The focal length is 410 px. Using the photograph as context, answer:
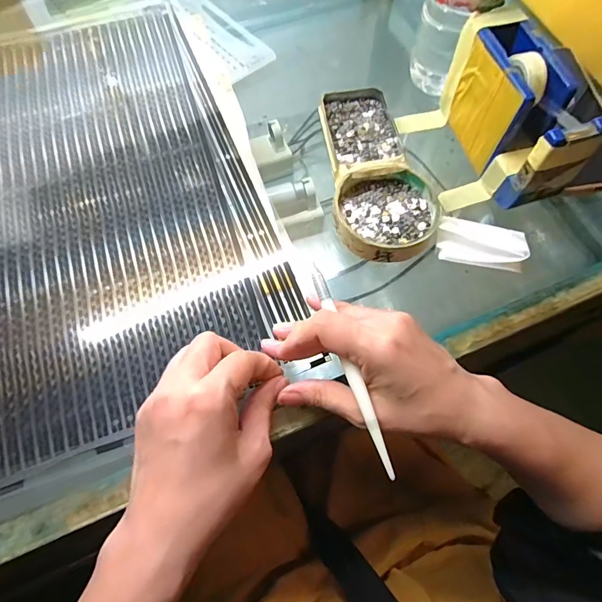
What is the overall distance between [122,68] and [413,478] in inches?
20.93

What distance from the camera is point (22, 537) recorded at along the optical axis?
0.849ft

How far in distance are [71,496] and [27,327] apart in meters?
0.123

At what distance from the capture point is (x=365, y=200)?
0.346 metres

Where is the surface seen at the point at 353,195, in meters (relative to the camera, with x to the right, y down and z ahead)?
(0.045, -0.089, 0.351)

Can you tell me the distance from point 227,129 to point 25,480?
0.313 m

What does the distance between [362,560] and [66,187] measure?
425mm

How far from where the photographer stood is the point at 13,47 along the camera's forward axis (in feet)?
1.419

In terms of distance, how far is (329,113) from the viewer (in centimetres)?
38.0

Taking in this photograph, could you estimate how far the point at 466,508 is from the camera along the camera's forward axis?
452 mm

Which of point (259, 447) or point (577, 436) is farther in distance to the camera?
point (577, 436)

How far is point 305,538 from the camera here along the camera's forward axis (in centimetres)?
45.0

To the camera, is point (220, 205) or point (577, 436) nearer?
point (577, 436)

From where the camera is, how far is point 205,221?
13.33 inches

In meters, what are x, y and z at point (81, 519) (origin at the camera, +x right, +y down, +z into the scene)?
(-0.139, 0.139, 0.262)

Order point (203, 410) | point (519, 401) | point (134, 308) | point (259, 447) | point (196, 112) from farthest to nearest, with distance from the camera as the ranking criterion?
point (196, 112) > point (134, 308) > point (519, 401) > point (259, 447) > point (203, 410)

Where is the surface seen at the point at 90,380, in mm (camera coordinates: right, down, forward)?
(-146, 56, 289)

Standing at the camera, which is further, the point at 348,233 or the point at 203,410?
the point at 348,233

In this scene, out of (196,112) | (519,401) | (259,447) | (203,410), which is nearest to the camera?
(203,410)

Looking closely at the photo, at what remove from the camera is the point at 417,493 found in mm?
460

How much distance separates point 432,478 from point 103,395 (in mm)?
371

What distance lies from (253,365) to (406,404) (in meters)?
0.096

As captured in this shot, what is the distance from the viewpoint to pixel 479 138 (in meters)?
0.346
